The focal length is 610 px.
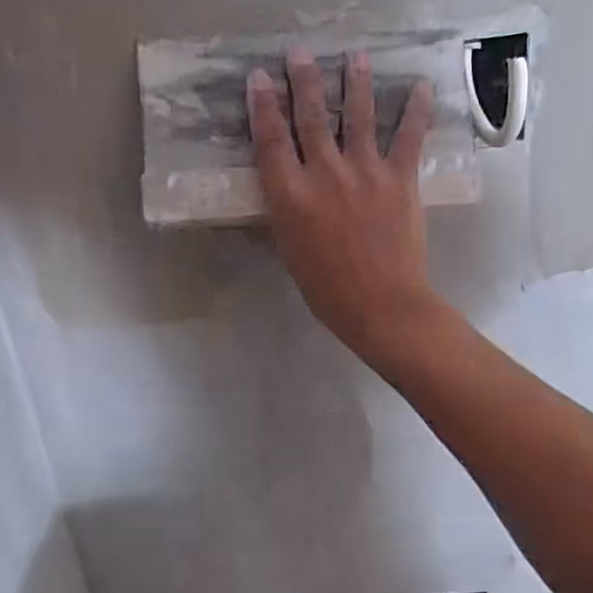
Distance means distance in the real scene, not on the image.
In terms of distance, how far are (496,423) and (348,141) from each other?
175 mm

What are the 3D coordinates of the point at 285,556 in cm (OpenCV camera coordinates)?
(-1.0, 23.6, 55.3)

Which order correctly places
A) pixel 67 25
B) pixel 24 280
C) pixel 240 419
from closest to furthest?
pixel 67 25, pixel 24 280, pixel 240 419

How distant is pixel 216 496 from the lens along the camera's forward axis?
0.531 m

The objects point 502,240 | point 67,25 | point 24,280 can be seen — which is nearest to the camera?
point 67,25

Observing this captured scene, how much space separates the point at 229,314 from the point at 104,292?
91 millimetres

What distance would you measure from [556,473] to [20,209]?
0.349 meters

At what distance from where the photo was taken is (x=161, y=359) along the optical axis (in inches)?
18.32

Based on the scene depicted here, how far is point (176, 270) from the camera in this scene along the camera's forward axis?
1.431ft

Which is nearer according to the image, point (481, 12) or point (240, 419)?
point (481, 12)

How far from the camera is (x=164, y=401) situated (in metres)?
0.484

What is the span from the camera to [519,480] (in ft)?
1.006

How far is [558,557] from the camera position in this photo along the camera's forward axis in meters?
0.293

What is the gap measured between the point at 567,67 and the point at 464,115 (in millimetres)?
91

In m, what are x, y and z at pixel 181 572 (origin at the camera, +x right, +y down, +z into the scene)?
(-0.104, 0.248, 0.548)

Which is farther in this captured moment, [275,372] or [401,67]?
[275,372]

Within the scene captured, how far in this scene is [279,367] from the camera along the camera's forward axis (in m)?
0.480

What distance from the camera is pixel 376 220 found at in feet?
1.054

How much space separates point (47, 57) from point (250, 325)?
223 millimetres

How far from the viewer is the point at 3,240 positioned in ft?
1.292

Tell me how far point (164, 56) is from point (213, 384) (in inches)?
9.67

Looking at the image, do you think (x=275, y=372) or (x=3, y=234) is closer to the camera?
(x=3, y=234)

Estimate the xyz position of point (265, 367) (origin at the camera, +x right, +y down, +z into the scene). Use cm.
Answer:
(-2.4, 5.6, 48.1)
